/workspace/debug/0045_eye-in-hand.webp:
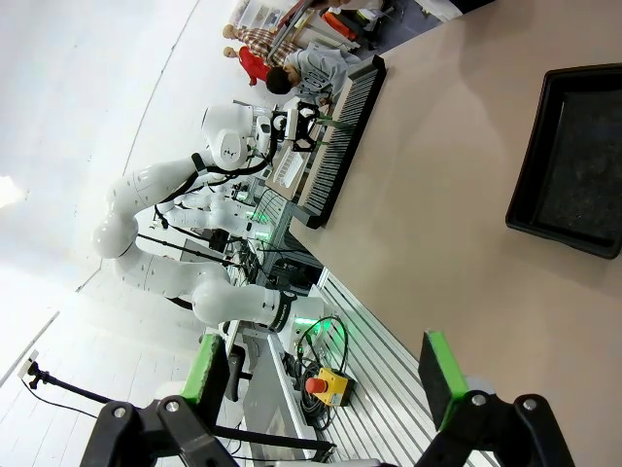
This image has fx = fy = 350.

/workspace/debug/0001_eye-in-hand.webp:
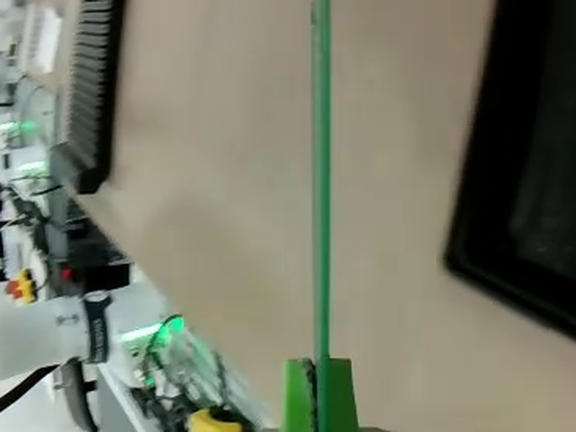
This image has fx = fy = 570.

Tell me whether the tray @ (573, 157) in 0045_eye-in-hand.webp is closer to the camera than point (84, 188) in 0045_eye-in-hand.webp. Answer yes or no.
Yes

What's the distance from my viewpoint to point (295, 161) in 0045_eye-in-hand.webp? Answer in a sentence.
Point (295, 161) in 0045_eye-in-hand.webp lies at roughly 6.9 feet from the camera.

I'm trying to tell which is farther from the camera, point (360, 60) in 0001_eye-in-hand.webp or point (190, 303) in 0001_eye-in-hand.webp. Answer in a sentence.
Of point (360, 60) in 0001_eye-in-hand.webp and point (190, 303) in 0001_eye-in-hand.webp, the one with the larger depth is point (190, 303) in 0001_eye-in-hand.webp.

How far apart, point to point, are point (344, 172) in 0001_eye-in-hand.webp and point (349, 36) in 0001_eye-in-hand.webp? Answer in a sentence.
The real-world distance between point (344, 172) in 0001_eye-in-hand.webp and point (349, 36) in 0001_eye-in-hand.webp is approximately 0.3 feet.

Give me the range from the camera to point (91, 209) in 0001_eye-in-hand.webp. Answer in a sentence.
Measured from the camera, point (91, 209) in 0001_eye-in-hand.webp is 2.7 feet away.

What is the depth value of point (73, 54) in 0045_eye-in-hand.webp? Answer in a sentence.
From where the picture was taken, point (73, 54) in 0045_eye-in-hand.webp is about 12.4 feet away.

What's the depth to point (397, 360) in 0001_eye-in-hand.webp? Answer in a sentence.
From the lens, point (397, 360) in 0001_eye-in-hand.webp is about 1.0 feet away.

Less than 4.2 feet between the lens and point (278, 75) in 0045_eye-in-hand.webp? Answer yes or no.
No

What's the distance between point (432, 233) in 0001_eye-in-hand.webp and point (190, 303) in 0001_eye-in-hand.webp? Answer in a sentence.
The straight-line distance between point (432, 233) in 0001_eye-in-hand.webp and point (190, 303) in 0001_eye-in-hand.webp is 1.0 feet.

